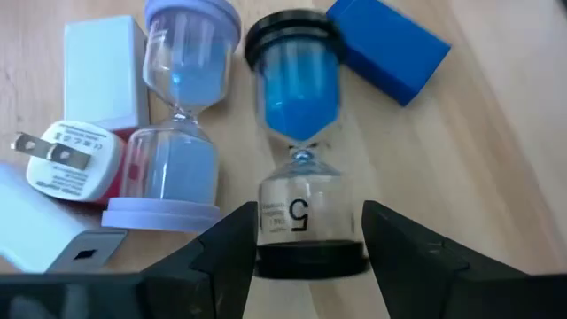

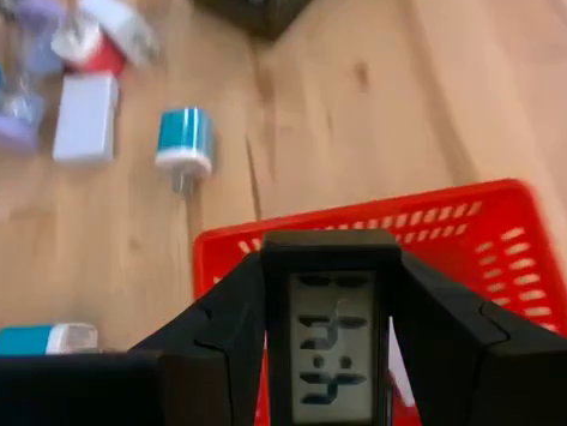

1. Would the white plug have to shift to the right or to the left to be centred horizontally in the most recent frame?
right
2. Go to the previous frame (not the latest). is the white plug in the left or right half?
left
